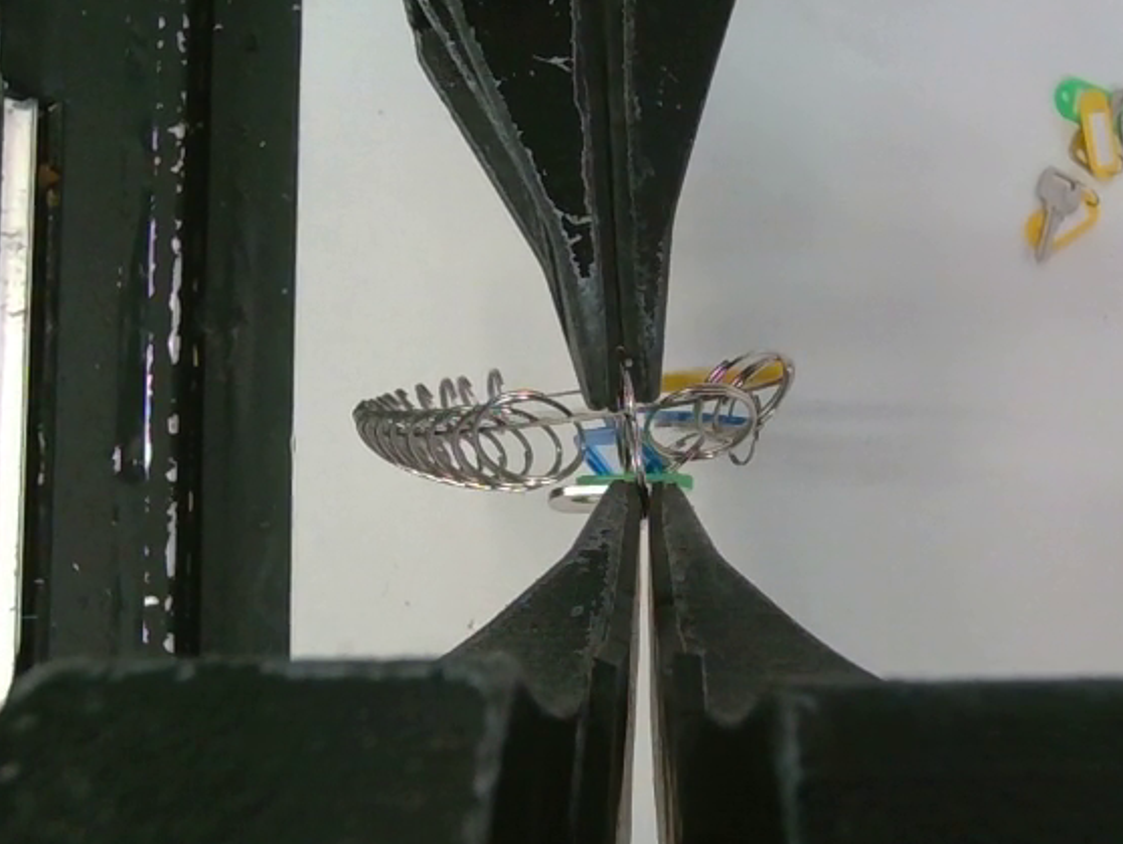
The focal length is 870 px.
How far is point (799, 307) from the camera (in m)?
0.411
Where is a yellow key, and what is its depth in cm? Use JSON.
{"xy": [1099, 156], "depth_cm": 47.0}
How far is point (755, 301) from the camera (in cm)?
40.4
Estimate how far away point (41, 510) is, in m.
0.308
